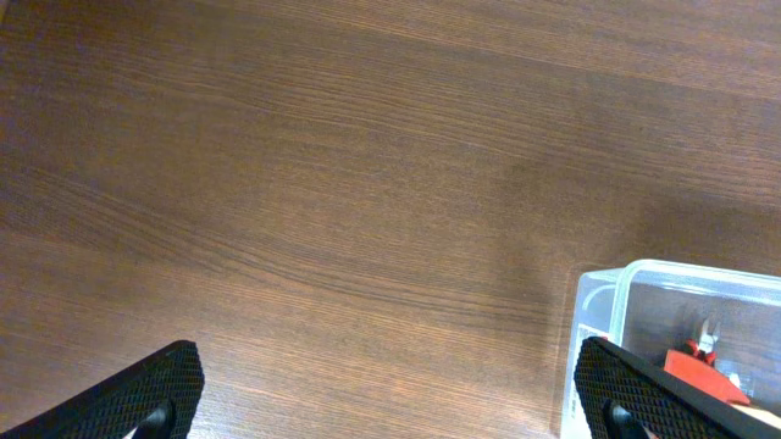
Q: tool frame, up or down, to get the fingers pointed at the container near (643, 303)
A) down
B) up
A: A
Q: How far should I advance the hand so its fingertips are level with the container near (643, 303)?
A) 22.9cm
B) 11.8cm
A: A
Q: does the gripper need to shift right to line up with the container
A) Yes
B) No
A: A
